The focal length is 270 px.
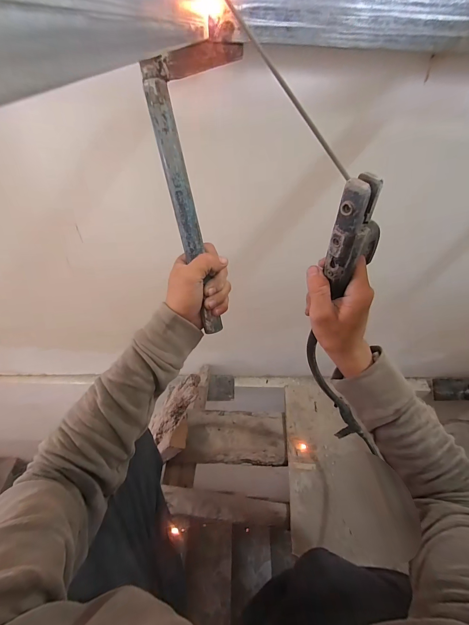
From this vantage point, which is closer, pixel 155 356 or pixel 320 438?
pixel 155 356

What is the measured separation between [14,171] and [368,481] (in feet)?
3.491

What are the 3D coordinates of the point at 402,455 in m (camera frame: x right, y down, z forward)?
(0.205, 0.174, 0.333)

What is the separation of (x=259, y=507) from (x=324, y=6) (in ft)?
2.802

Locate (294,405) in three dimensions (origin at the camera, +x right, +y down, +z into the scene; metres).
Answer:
(0.169, 0.261, 0.764)

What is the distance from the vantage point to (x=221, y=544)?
1956mm

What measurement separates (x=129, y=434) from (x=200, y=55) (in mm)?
442

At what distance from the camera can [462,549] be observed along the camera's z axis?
25.1cm

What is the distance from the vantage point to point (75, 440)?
0.989ft

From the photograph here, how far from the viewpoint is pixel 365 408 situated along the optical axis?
344 millimetres

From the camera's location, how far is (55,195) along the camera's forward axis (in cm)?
65.0

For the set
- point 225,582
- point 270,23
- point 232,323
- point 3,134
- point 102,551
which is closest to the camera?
point 270,23

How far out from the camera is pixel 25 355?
0.892 meters

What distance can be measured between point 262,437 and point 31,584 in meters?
0.611

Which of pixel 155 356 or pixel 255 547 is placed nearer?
pixel 155 356

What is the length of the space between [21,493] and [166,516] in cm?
37.5

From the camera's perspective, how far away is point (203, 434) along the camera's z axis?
2.405ft

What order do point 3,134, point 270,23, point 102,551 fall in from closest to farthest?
1. point 270,23
2. point 102,551
3. point 3,134

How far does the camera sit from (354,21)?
0.898 feet

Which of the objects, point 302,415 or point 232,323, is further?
point 232,323

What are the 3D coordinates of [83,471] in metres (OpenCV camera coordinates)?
(-0.168, 0.177, 0.303)

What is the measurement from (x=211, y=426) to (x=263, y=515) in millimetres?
235

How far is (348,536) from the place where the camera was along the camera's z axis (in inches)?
23.22
